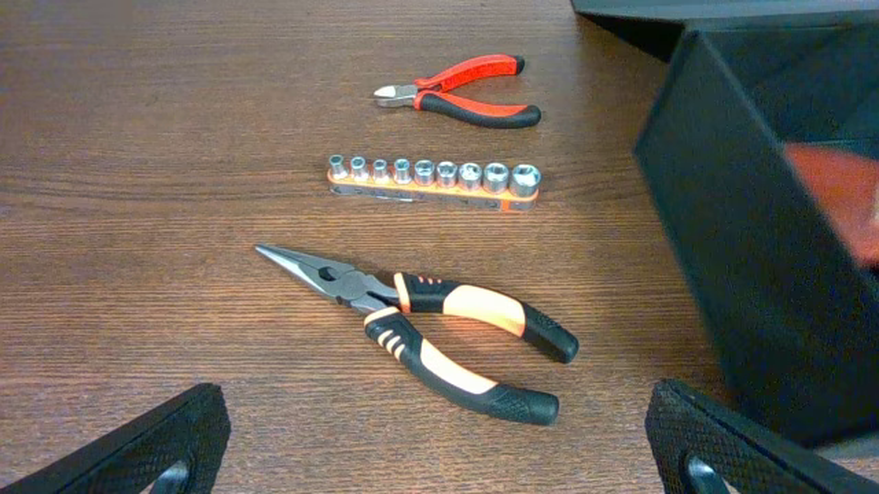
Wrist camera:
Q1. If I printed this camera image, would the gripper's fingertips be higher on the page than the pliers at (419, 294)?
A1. No.

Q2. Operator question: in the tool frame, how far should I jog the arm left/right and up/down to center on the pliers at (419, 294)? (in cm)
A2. Left: 0.9 cm; down: 4.0 cm.

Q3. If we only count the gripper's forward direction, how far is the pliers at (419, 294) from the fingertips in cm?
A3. 10.9 cm.

